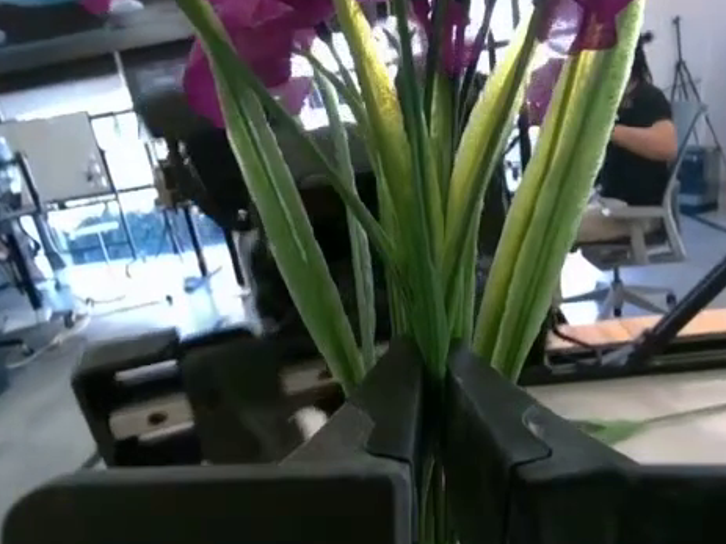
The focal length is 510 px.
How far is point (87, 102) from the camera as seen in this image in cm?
450.1

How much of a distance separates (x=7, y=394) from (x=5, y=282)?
135.0 centimetres

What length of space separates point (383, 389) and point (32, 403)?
332.5 centimetres

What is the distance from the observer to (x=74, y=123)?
4.124 meters

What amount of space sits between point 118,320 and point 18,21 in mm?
2730

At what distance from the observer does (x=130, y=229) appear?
4.452 metres

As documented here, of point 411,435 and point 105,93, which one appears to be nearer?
point 411,435

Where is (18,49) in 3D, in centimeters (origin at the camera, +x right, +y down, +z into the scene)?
(-292.3, -188.8, 438.4)

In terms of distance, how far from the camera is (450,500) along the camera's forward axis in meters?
0.088

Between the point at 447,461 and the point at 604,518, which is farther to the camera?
the point at 447,461

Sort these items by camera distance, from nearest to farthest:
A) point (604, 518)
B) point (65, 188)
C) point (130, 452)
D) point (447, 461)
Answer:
point (604, 518)
point (447, 461)
point (130, 452)
point (65, 188)

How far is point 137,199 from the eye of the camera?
4.406 m

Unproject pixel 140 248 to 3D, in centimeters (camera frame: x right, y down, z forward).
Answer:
(-194.4, -20.5, 450.1)

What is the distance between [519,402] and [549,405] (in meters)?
0.624

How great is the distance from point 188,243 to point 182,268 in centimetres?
25.9

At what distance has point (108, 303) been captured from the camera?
4.165 meters

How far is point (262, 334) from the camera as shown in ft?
0.567

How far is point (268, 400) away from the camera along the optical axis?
0.567ft

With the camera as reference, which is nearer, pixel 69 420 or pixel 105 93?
pixel 69 420

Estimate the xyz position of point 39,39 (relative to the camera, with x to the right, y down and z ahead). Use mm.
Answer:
(-2735, -1967, 4376)

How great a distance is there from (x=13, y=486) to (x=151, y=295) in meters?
2.252

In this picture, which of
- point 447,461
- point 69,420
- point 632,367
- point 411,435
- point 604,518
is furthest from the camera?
point 69,420

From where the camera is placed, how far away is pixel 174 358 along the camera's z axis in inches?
7.14
